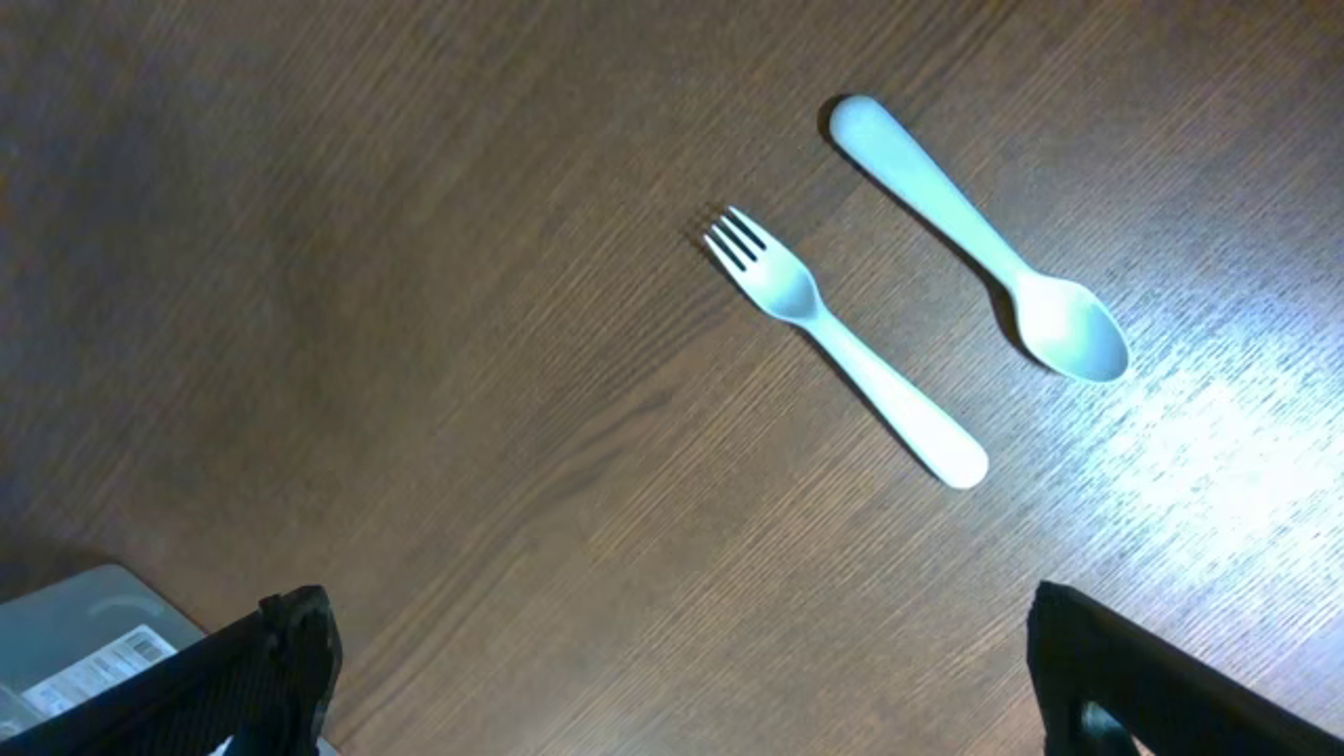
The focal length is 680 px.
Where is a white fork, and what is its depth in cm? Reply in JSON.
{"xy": [771, 276], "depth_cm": 29.2}
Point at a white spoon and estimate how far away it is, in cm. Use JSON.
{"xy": [1072, 332], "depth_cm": 28.3}
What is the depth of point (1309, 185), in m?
0.274
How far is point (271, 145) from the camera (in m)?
0.305
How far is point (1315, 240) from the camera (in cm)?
27.7
